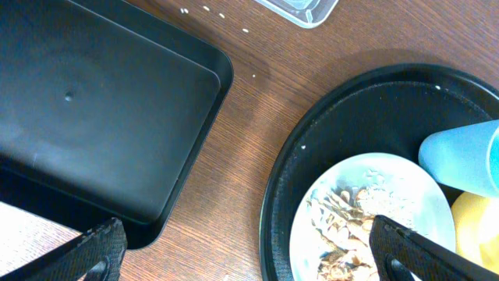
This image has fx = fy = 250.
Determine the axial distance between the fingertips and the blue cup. About 13.6 centimeters
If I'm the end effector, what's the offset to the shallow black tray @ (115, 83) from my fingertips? 13.1 centimeters left, 1.5 centimeters up and 17.4 centimeters forward
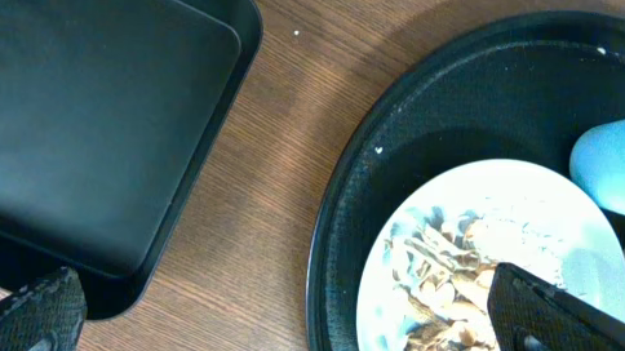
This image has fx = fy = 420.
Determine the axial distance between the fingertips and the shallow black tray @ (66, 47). About 17.3 centimeters
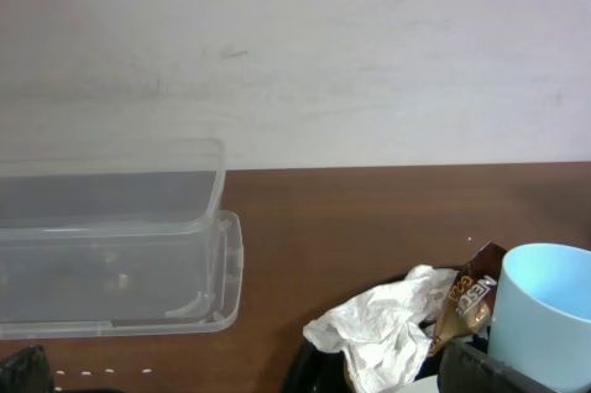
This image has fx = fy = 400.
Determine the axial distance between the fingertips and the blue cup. About 10.0 centimeters
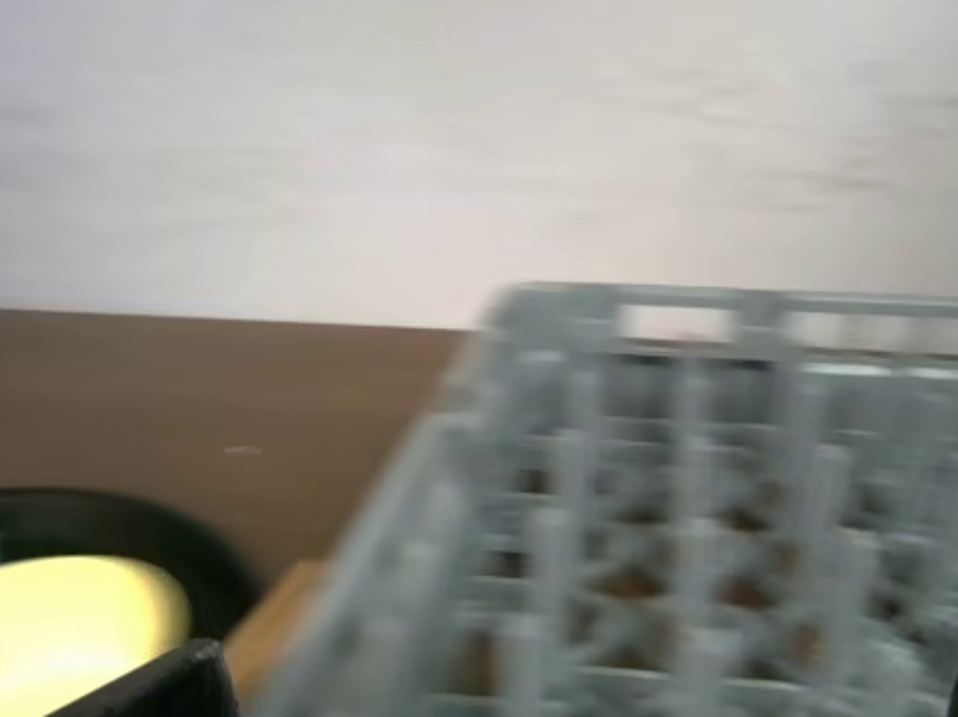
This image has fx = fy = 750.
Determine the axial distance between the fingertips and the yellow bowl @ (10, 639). About 15.7 centimeters
